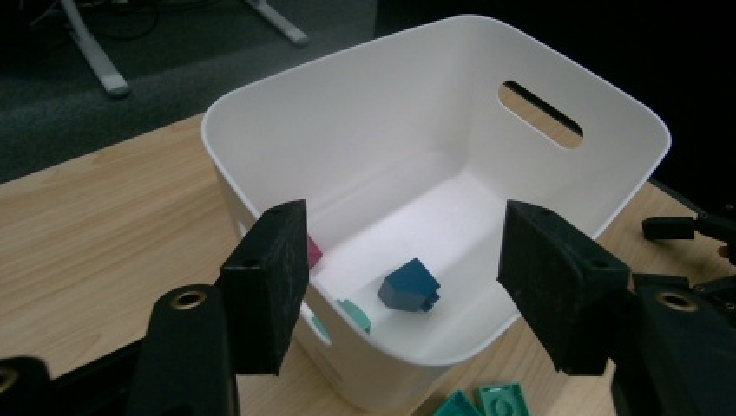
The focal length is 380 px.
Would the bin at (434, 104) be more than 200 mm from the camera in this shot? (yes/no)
yes
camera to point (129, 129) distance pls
approx. 1221 mm
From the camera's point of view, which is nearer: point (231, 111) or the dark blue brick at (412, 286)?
point (231, 111)
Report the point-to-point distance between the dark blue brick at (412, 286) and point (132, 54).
approx. 1652 mm
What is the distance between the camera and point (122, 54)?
approx. 1445 mm
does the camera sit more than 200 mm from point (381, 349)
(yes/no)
no
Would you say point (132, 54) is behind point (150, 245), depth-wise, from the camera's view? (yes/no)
yes
